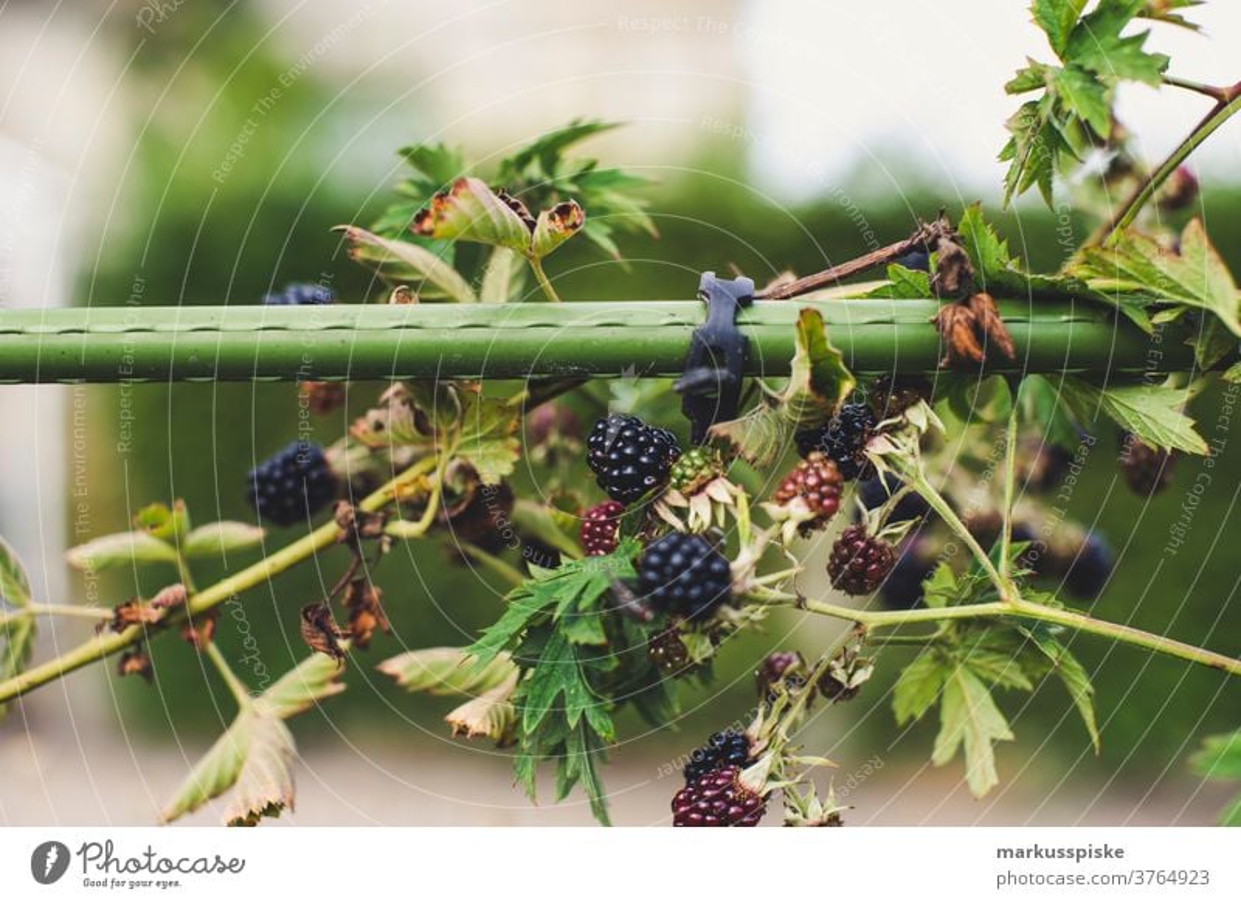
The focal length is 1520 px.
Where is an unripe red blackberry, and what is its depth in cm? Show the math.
Position in the image: (717, 801)
Endpoints: (672, 804), (765, 799)
Size in the image = √((765 - 672)² + (804 - 799)²) = 93 px
Physical size ≈ 2.3 cm
Distance = focal length · physical size / size in the image = 1520 · 2.3 / 93 = 37.6 cm
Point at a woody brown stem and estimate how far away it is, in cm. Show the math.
Position in the image: (860, 262)
Endpoints: (756, 297), (950, 227)
Size in the image = √((950 - 756)² + (297 - 227)²) = 206 px
Physical size ≈ 4.9 cm
Distance = focal length · physical size / size in the image = 1520 · 4.9 / 206 = 36.2 cm
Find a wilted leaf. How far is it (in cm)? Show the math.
Position in the image: (258, 750)
Endpoints: (168, 821), (331, 660)
Size in the image = √((331 - 168)² + (821 - 660)²) = 229 px
Physical size ≈ 6.5 cm
Distance = focal length · physical size / size in the image = 1520 · 6.5 / 229 = 43.1 cm
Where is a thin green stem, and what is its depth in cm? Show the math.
Position in the image: (1009, 492)
Endpoints: (1004, 581), (1013, 393)
Size in the image = √((1013 - 1004)² + (581 - 393)²) = 188 px
Physical size ≈ 4.5 cm
Distance = focal length · physical size / size in the image = 1520 · 4.5 / 188 = 36.4 cm
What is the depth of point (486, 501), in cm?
44.9
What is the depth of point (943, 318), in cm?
35.5
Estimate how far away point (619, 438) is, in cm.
37.6
